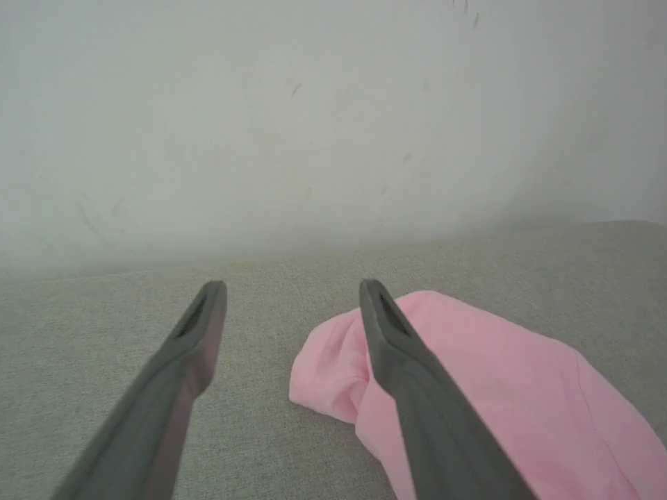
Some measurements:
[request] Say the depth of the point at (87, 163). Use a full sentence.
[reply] Looking through the camera, the point at (87, 163) is about 335 millimeters away.
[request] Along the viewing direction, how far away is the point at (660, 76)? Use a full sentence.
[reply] The depth of the point at (660, 76) is 466 millimeters.
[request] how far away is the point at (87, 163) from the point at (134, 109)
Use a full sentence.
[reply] Measured in 3D, the distance from the point at (134, 109) to the point at (87, 163) is 83 millimeters.
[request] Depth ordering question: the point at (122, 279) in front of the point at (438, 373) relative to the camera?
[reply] no
